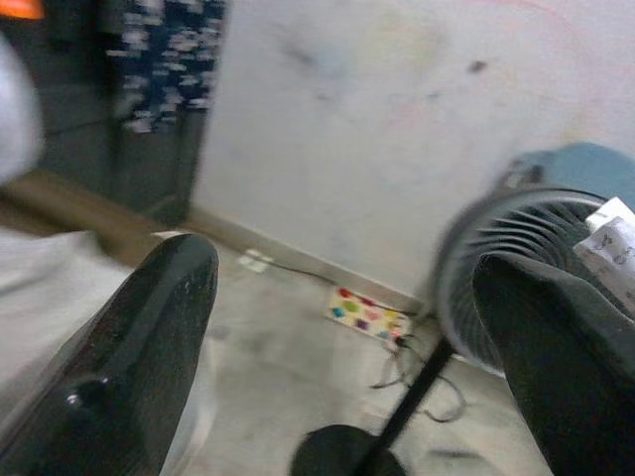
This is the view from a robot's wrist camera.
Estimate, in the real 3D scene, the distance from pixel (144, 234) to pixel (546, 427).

Approx. 27.3 cm

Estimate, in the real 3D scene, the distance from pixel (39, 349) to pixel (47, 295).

Approx. 3.2 cm

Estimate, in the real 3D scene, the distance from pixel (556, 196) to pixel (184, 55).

Approx. 81.8 cm

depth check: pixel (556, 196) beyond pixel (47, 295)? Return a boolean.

True

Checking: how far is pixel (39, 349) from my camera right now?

Approx. 17.4 cm

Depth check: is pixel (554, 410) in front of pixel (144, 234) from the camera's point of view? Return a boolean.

True

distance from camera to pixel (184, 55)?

Approx. 90.2 cm

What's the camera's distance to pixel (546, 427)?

Approx. 7.5 cm

